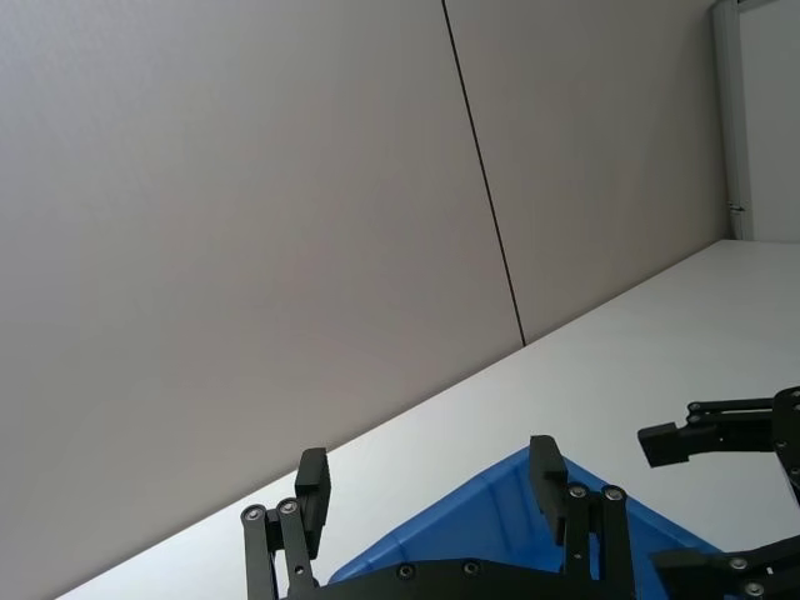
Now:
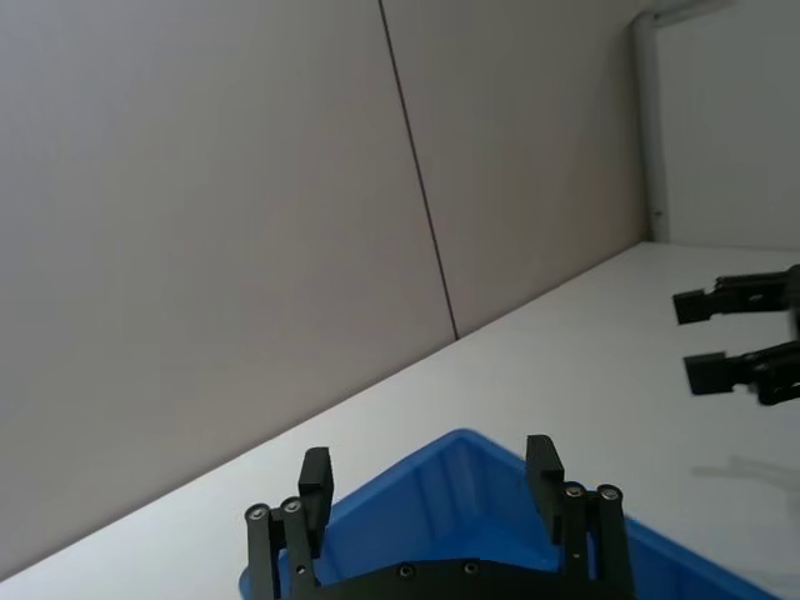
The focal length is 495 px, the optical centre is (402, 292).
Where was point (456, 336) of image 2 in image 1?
[524, 342]
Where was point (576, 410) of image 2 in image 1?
[653, 424]
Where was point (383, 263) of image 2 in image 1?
[450, 270]
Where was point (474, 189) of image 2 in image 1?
[541, 192]
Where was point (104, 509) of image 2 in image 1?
[195, 505]
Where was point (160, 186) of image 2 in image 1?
[240, 205]
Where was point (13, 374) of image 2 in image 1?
[116, 382]
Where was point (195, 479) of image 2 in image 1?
[274, 479]
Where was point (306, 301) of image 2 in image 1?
[376, 310]
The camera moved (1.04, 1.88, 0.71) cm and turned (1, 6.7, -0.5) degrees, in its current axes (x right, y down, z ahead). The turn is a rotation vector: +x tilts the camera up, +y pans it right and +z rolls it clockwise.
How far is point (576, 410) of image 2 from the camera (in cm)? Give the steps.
In image 1: (653, 424)
Lens distortion: small
With the camera's turn undone = (653, 424) rotated by (-1, -6.7, 0.5) degrees = (584, 428)
Parallax in y = 428 - 410 = 18 px
Pixels from centre = 428 - 292 = 136 px
Depth = (focal length · move down - pixels from centre · move ahead) / parallax = (495 · 1.88 - 136 · 0.71) / 18 = (930.6 - 96.56) / 18 = 834.04 / 18 = 46.3 cm
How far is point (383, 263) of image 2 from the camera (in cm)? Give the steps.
In image 1: (450, 270)
Lens distortion: small
With the camera's turn undone = (450, 270) rotated by (-1, -6.7, 0.5) degrees = (392, 279)
Parallax in y = 279 - 263 = 16 px
Pixels from centre = 279 - 292 = -13 px
Depth = (focal length · move down - pixels from centre · move ahead) / parallax = (495 · 1.88 - (-13) · 0.71) / 16 = (930.6 - (-9.23)) / 16 = 939.83 / 16 = 58.7 cm
